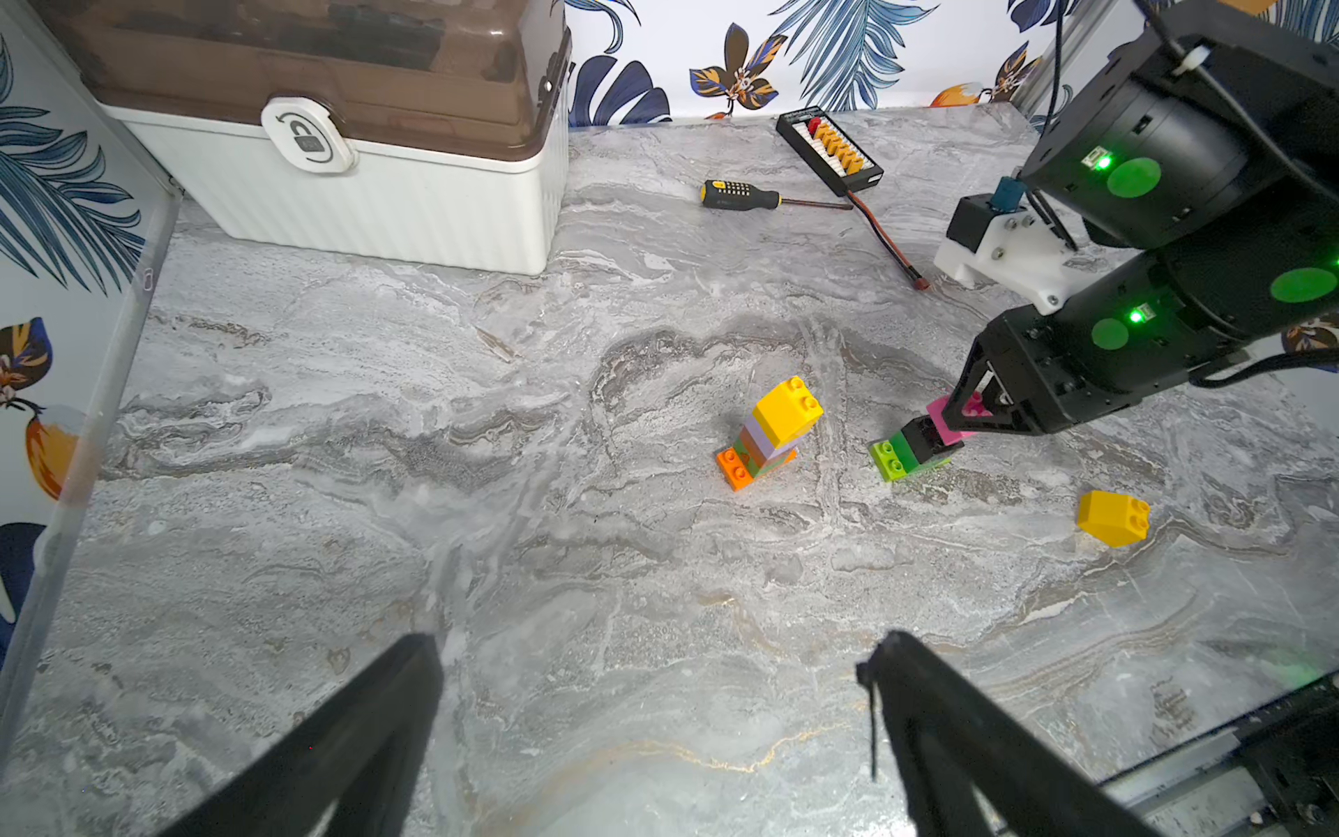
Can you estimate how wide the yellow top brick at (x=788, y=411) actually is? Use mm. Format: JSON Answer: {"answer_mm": 40}
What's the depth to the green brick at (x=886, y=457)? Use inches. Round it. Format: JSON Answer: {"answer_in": 16}
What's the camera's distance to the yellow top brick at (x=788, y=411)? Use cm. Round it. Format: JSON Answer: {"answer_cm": 32}
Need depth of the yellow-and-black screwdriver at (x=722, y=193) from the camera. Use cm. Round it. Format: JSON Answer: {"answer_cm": 53}
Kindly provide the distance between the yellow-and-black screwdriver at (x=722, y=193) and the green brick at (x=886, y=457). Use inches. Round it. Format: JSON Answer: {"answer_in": 13}
